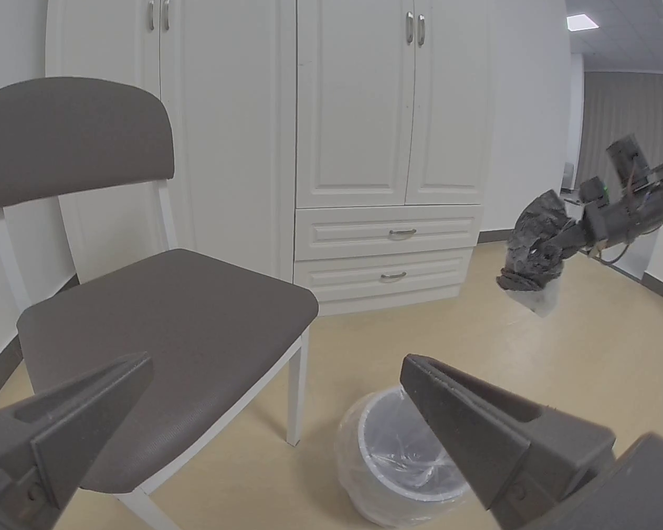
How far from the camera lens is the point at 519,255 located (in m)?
0.375

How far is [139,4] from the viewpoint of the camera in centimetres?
41.5

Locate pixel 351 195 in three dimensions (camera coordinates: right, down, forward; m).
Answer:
(0.070, -0.227, 0.888)

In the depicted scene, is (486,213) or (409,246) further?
(486,213)

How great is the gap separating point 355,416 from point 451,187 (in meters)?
0.876

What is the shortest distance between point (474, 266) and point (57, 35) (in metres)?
2.185

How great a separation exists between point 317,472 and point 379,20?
4.078ft

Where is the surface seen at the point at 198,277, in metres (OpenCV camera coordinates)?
(-0.229, 0.027, 0.439)

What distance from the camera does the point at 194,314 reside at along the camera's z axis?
352 millimetres

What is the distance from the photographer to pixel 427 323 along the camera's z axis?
1.108 m

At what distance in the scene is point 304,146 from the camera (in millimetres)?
771

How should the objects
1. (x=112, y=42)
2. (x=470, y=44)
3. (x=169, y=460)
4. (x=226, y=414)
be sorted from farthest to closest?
(x=470, y=44)
(x=112, y=42)
(x=226, y=414)
(x=169, y=460)

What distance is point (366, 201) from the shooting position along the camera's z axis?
0.916 meters

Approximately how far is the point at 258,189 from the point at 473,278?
1256mm

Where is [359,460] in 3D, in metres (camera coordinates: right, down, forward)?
(0.057, 0.312, 0.397)

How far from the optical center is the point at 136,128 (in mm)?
389

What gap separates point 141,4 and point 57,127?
543mm

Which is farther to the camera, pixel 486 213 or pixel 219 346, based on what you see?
pixel 486 213

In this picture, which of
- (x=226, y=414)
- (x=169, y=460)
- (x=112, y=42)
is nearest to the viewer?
(x=169, y=460)

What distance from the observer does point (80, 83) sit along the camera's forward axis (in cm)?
26.5

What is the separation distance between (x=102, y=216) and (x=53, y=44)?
58.9 cm

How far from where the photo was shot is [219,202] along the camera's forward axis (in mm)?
767

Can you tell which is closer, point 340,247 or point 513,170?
point 340,247
